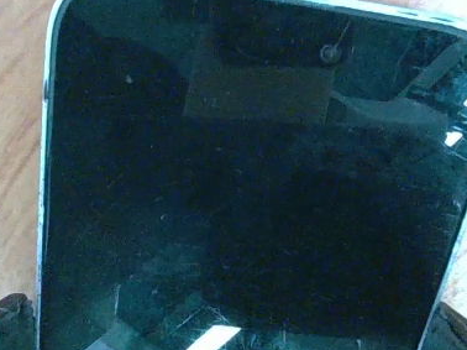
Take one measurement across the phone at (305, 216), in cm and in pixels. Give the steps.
Actual size ≈ 7.2 cm
Edges: (39, 206), (462, 222)
Size in pixels = √((462 − 39)² + (222 − 206)²) = 423 px
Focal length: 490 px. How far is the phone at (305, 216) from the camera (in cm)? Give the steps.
Depth = focal length × actual size / size in pixels = 490 × 7.2 / 423 = 8.3 cm
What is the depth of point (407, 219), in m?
0.080
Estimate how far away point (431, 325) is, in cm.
8.7
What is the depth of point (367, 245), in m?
0.082
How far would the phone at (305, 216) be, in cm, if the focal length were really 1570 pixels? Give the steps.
Depth = focal length × actual size / size in pixels = 1570 × 7.2 / 423 = 26.7 cm
